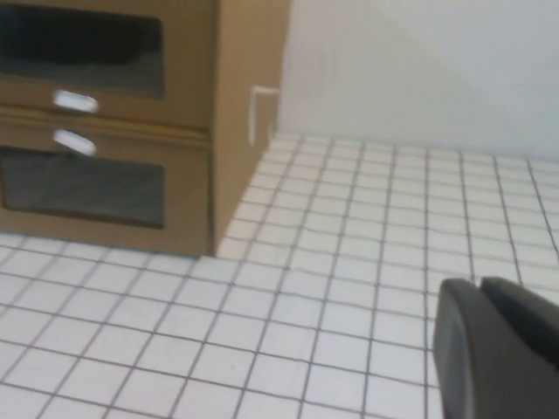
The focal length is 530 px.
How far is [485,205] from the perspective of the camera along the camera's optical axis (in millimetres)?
677

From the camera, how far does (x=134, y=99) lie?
1.603 feet

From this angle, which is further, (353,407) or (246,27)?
(246,27)

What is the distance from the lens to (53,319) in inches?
19.22

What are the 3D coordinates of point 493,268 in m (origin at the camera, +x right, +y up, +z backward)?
(0.236, -0.057, -0.569)

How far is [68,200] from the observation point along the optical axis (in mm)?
559

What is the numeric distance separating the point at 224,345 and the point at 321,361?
3.39 inches

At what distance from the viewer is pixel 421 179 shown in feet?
2.392

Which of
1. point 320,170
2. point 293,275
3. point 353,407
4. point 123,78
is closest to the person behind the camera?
point 353,407

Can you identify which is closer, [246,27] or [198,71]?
[198,71]

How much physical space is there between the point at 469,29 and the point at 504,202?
24.2 cm

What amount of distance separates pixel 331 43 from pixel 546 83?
12.00 inches

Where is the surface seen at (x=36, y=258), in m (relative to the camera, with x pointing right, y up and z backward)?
(-0.248, -0.046, -0.559)

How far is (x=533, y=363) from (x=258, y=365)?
1.310 ft

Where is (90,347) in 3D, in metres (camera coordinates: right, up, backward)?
(-0.158, -0.115, -0.460)

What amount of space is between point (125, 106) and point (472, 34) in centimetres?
49.4

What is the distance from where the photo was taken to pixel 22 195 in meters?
0.565

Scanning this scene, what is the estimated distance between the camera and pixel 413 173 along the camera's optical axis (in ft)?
2.439

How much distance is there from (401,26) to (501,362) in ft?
2.428

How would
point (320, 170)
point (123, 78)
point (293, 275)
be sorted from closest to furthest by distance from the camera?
point (123, 78) → point (293, 275) → point (320, 170)

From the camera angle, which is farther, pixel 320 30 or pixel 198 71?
pixel 320 30

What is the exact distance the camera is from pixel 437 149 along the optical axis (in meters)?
0.806

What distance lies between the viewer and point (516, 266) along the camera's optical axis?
22.58 inches
